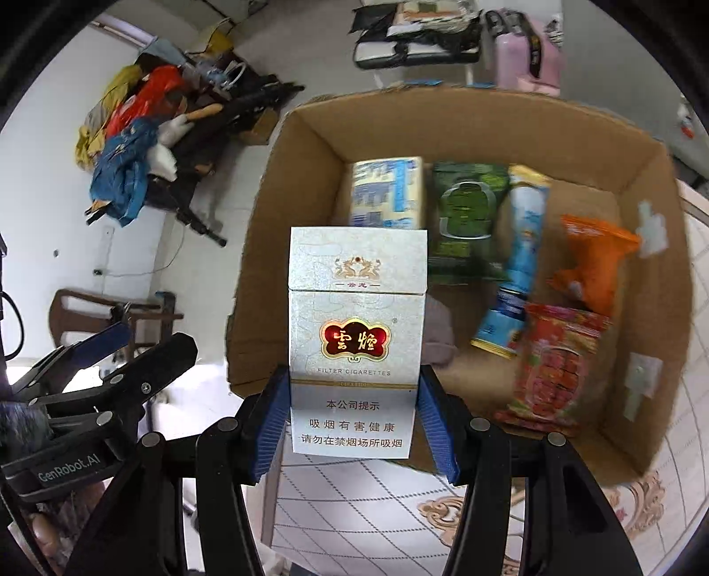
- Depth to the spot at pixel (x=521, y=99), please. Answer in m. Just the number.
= 0.127
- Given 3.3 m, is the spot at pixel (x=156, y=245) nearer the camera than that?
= yes
